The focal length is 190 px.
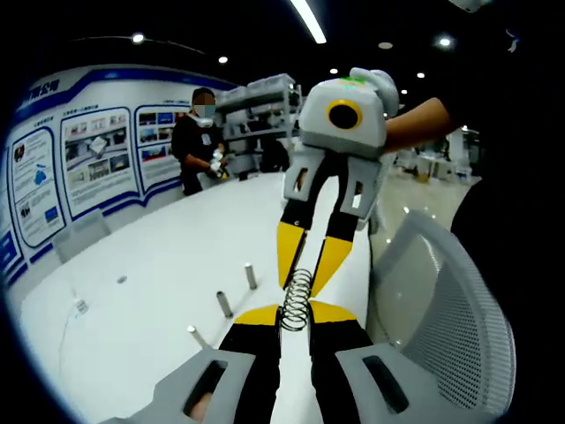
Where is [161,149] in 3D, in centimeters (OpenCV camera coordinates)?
(-164.3, -86.1, 190.5)

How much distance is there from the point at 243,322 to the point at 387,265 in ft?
1.15

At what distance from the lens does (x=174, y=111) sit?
1.95 metres

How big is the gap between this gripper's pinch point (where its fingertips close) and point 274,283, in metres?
0.27

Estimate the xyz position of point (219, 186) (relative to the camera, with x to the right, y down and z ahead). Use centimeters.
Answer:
(-56.0, -24.1, 144.1)

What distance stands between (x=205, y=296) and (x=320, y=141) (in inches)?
14.00

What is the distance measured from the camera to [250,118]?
333.8 centimetres

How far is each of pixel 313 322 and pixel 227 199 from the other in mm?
1036

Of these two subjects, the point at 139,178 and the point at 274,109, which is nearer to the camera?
the point at 139,178

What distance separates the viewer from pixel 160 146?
1.88 meters

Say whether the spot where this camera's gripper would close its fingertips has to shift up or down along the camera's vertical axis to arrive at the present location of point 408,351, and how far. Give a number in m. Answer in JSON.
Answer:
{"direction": "down", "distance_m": 0.128}

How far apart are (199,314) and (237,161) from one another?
7.780 feet

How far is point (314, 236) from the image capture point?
548 millimetres

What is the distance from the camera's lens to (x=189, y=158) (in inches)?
51.08

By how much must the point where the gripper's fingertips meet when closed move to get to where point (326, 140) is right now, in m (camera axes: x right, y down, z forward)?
(0.030, -0.125, 0.038)

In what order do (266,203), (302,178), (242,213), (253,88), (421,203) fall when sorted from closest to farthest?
1. (302,178)
2. (242,213)
3. (266,203)
4. (253,88)
5. (421,203)

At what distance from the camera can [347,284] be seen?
34.4cm

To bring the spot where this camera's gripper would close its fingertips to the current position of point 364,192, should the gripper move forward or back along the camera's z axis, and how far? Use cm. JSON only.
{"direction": "forward", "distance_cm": 3.1}

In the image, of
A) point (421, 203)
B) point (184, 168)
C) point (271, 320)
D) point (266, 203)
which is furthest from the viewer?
point (421, 203)

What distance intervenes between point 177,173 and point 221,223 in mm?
2077

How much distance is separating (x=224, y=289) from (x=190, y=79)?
3144 mm

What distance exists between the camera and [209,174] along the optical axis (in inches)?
55.16

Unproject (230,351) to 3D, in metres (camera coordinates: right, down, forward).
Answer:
(-0.024, 0.055, 0.060)

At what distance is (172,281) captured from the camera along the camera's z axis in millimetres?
376

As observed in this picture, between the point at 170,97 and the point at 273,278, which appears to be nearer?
the point at 273,278

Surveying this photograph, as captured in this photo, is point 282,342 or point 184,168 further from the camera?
point 184,168

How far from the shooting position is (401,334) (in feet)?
0.67
